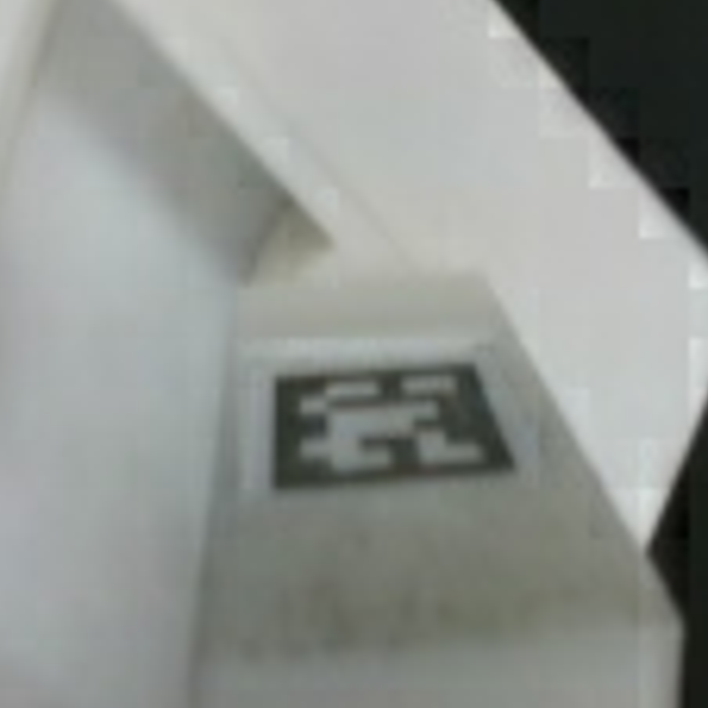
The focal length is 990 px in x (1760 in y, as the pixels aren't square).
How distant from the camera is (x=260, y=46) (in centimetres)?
12.0

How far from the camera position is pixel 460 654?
0.205ft

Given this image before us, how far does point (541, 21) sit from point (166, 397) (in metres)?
0.066

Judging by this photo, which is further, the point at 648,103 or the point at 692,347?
the point at 648,103

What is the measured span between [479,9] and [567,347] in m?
0.028

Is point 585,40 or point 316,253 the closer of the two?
point 316,253

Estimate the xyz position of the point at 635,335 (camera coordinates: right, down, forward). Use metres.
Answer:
(0.037, -0.001, 0.131)

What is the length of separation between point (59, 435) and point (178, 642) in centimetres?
2.7

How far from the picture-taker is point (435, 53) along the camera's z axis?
0.401 feet

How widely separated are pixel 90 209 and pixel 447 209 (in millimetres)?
56

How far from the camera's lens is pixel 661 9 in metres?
0.152

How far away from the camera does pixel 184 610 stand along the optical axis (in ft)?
0.521

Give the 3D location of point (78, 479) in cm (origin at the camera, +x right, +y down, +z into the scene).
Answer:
(-4.3, 1.1, 15.4)

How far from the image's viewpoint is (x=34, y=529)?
0.155 metres

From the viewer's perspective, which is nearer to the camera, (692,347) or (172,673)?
(692,347)

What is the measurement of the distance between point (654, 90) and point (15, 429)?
0.103 meters

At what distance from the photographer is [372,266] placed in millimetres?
126

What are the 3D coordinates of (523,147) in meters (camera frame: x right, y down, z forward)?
(0.021, -0.015, 0.125)

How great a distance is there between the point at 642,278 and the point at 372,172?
0.037 meters

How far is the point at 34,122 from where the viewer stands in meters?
0.145

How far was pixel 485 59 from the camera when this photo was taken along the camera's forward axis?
123 mm
